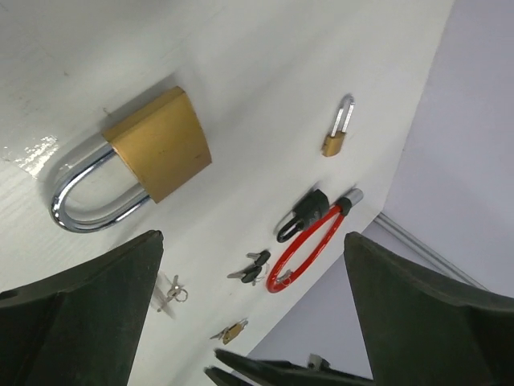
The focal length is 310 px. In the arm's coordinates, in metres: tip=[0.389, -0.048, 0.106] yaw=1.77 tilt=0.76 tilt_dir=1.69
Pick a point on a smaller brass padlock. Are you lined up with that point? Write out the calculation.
Smaller brass padlock: pixel (334, 140)
Going straight down, the gripper lands at: (158, 149)
Error right in the picture ≈ 0.205 m
Error up in the picture ≈ -0.122 m (as if seen from straight overhead; perspective puts the point's pixel above the landing spot)
Picture right, in the arm's axes = (cos(yaw), sin(yaw)) = (cos(1.77), sin(1.77)) = (-0.198, 0.980)
Picture up, in the arm's axes = (-sin(yaw), cos(yaw)) = (-0.980, -0.198)
Move = error right × picture right + error up × picture up = 0.205 × (-0.198, 0.980) + (-0.122) × (-0.980, -0.198) = (0.079, 0.225) m
Goal = tip + move = (0.389, -0.048) + (0.079, 0.225) = (0.468, 0.177) m
Distance to move = √(0.079² + 0.225²) = 0.238 m
Lined up (within 0.02 m)? 0.238 ≥ 0.02, so no
